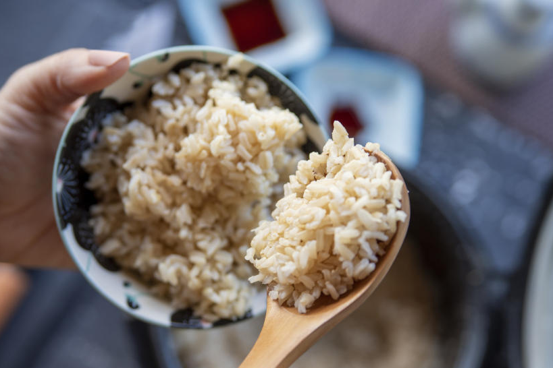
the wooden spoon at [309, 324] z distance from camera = 30.8 centimetres.
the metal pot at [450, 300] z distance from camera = 45.8 centimetres.
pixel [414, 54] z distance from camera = 54.7 centimetres.
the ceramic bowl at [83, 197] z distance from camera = 35.0 centimetres.
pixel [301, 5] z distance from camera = 53.9 centimetres.
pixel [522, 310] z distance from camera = 40.4 centimetres.
